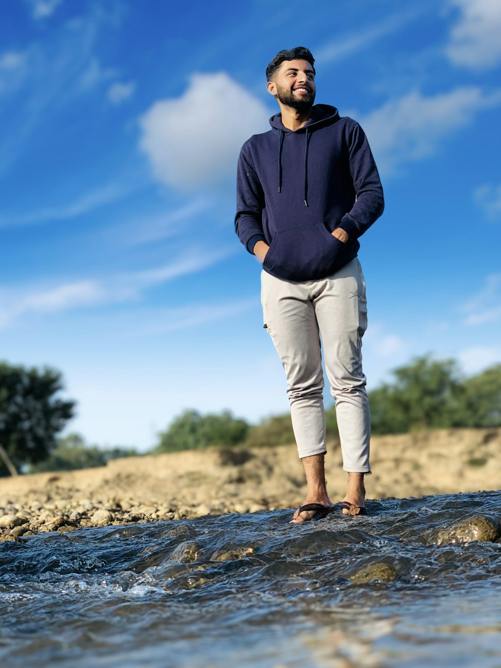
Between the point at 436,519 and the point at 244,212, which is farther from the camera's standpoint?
the point at 244,212

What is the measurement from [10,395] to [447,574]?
101 feet

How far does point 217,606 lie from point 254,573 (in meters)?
0.48

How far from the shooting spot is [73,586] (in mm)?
2631

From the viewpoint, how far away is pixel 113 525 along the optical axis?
15.1ft

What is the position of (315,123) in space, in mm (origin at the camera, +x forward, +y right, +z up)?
(3734, 398, 1280)

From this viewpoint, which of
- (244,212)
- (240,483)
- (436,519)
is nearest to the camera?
(436,519)

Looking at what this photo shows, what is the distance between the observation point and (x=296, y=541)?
9.45 feet

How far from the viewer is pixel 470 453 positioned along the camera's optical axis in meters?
20.7

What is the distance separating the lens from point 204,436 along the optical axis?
193ft

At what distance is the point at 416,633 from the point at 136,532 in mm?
2816

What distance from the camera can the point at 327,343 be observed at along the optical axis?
3.63 meters

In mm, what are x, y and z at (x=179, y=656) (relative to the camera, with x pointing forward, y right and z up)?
(1495, -173, -784)

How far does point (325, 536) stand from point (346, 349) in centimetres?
111

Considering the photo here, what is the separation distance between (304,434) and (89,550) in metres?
1.41

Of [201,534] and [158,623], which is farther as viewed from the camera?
[201,534]

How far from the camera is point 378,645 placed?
4.71 ft

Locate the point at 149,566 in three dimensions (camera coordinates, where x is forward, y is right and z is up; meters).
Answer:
(2.99, -0.49, -1.13)

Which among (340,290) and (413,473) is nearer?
(340,290)

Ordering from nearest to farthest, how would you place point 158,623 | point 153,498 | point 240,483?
point 158,623 < point 153,498 < point 240,483

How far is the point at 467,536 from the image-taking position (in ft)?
9.00

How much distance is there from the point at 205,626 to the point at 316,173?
2.65m

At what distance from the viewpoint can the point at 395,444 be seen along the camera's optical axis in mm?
21016
